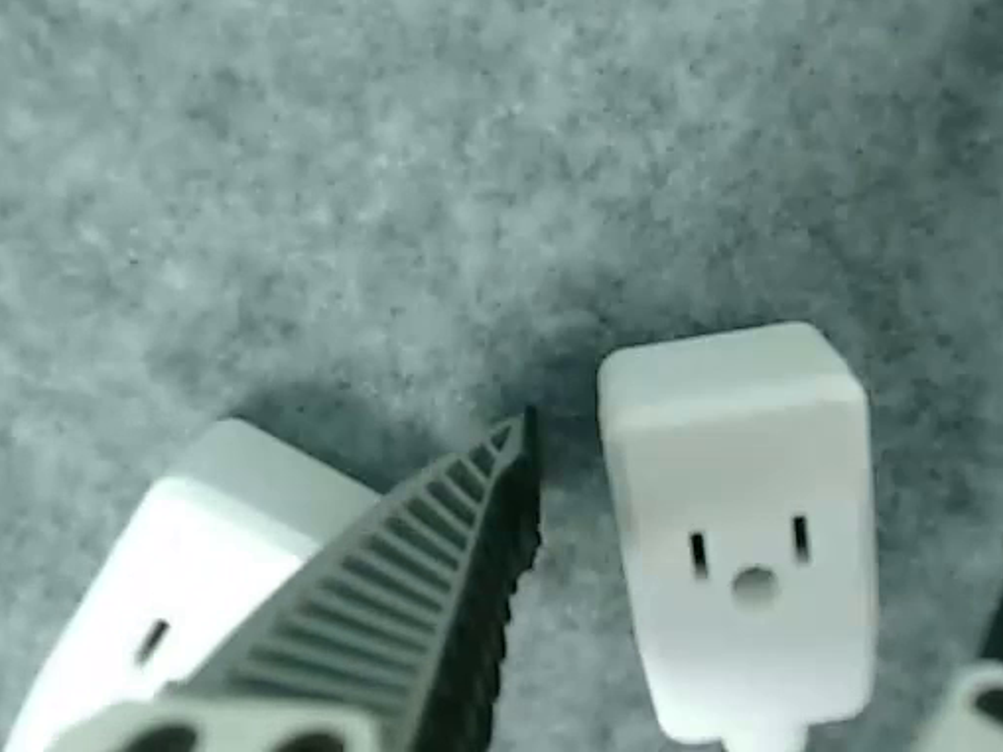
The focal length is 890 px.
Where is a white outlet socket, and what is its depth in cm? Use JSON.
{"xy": [739, 534], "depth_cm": 11.5}
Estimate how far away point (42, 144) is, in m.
0.114
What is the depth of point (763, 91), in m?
0.116
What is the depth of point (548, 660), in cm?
14.7
